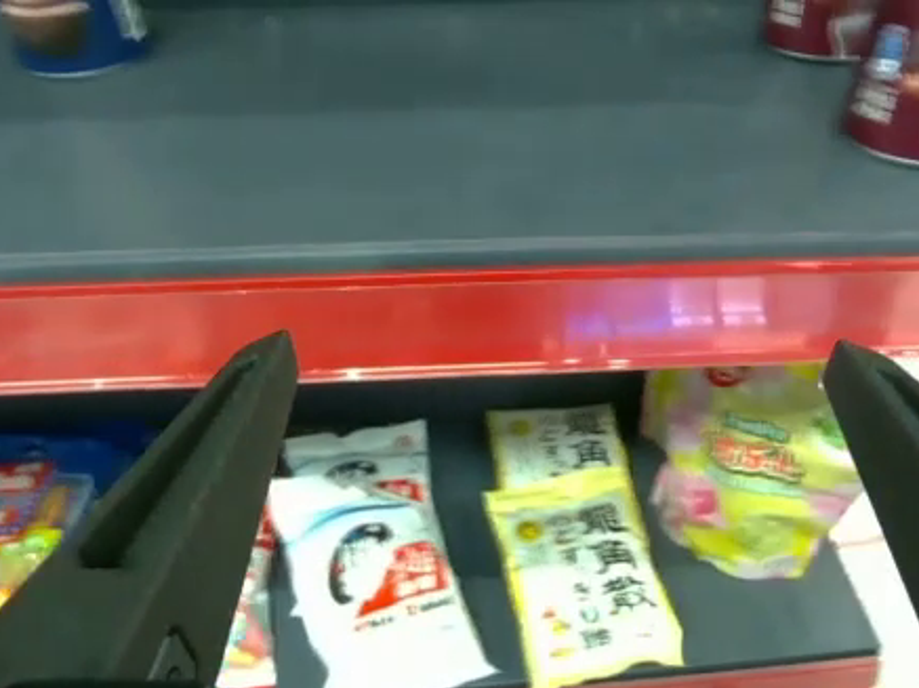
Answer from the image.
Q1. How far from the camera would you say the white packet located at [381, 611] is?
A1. 54.0 cm.

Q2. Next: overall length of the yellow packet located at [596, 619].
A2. 18.2 cm.

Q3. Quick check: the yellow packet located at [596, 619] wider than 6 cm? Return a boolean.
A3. True

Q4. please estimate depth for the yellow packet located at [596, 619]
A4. 55.8 cm.

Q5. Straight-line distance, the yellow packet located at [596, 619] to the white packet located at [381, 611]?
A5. 17.1 cm.

